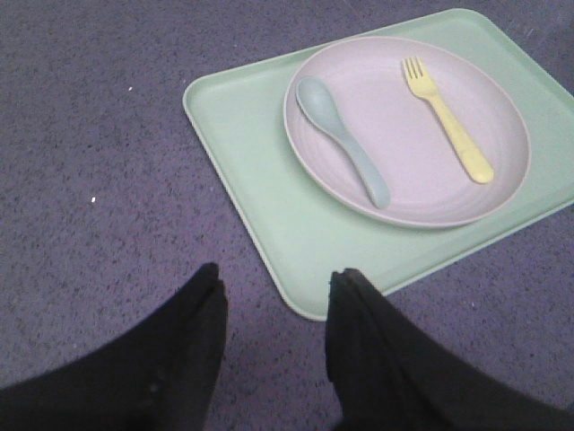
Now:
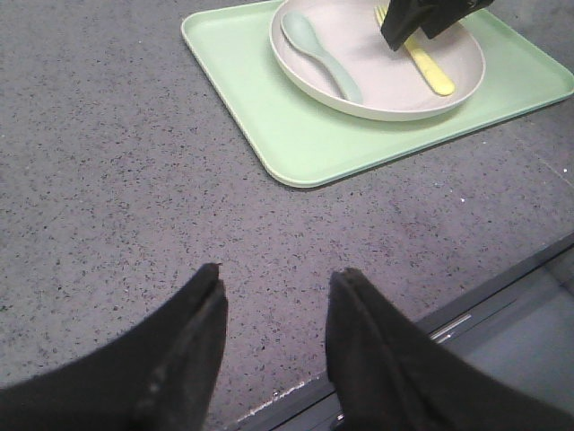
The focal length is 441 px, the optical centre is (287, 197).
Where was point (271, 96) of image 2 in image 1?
[285, 188]
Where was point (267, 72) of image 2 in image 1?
[281, 154]
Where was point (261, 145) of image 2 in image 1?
[276, 261]
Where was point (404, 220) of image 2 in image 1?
hidden
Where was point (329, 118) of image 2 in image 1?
[351, 216]
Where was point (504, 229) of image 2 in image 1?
[548, 366]
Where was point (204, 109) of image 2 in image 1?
[211, 210]
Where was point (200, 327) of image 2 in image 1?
on the gripper
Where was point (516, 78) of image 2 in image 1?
[559, 150]
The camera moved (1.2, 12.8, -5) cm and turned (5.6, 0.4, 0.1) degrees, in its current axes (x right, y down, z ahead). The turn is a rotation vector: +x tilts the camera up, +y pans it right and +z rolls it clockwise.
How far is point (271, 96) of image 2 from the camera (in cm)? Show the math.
Match in image 1: (285, 188)
Lens distortion: small
Without the rotation = (285, 188) rotated by (-5.6, -0.4, -0.1) degrees = (282, 231)
Parallax in y = 231 − 96 = 135 px
Pixels from centre = 231 − 197 = 34 px
Depth = (focal length × move down − pixels from centre × move ahead) ÷ parallax = (441 × 12.8 − 34 × (-5)) ÷ 135 = (5644.8 − (-170)) ÷ 135 = 5814.8 ÷ 135 = 43.1 cm
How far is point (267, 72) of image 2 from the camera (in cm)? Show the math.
Match in image 1: (281, 154)
Lens distortion: small
Without the rotation = (281, 154) rotated by (-5.6, -0.4, -0.1) degrees = (278, 197)
Parallax in y = 197 − 72 = 125 px
Pixels from centre = 197 − 197 = 0 px
Depth = (focal length × move down − pixels from centre × move ahead) ÷ parallax = (441 × 12.8 − 0 × (-5)) ÷ 125 = (5644.8 − 0) ÷ 125 = 5644.8 ÷ 125 = 45.2 cm
